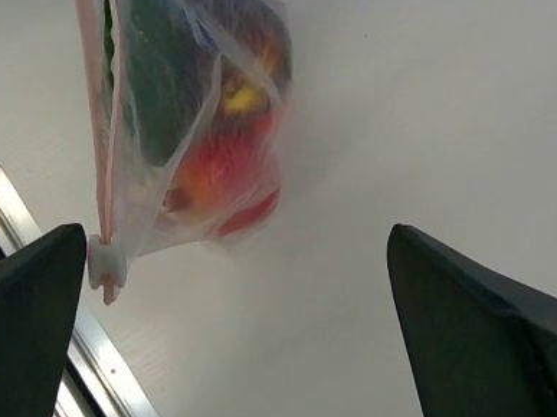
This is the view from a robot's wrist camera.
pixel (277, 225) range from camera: 47 cm
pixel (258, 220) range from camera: 45 cm
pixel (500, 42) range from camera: 53 cm
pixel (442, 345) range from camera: 12 cm
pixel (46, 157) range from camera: 45 cm
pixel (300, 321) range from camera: 46 cm
